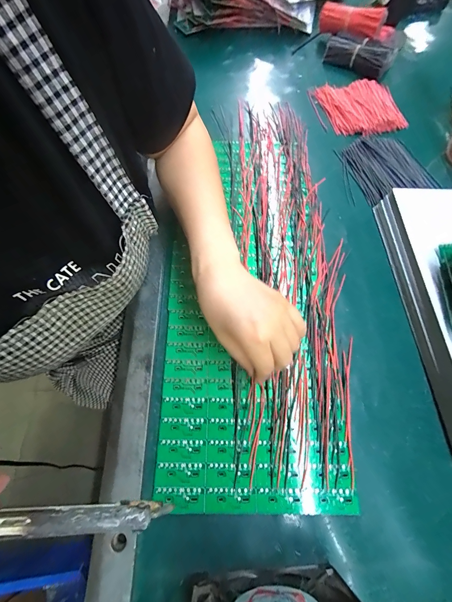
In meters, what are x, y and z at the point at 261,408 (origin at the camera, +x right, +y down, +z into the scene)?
(0.038, 0.114, 0.288)

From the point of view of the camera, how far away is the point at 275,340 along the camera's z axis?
0.237 metres

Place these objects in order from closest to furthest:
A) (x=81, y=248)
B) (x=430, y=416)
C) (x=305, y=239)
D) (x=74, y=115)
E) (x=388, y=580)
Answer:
(x=74, y=115)
(x=81, y=248)
(x=388, y=580)
(x=430, y=416)
(x=305, y=239)

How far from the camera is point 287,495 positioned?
25.8 centimetres

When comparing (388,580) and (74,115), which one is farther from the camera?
(388,580)

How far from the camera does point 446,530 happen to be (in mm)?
255

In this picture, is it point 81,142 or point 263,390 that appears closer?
point 81,142

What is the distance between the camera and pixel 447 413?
0.284 m

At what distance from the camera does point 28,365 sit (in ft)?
0.740

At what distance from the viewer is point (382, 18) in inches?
20.11

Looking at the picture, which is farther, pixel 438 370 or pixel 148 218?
pixel 438 370

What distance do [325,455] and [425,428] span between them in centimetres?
11.4

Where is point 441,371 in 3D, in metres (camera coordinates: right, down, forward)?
(0.229, 0.075, 0.291)

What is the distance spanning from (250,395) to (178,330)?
10.9 cm

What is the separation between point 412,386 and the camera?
0.990 feet

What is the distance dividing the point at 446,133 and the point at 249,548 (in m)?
0.687

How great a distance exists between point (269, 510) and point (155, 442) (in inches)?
4.90

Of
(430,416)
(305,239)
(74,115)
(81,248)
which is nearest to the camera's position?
(74,115)

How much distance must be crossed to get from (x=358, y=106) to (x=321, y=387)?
0.493 meters

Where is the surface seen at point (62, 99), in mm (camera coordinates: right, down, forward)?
(-95, -117, 158)

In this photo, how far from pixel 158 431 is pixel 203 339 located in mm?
105

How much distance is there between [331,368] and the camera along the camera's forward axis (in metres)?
0.304

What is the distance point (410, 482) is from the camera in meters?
0.271
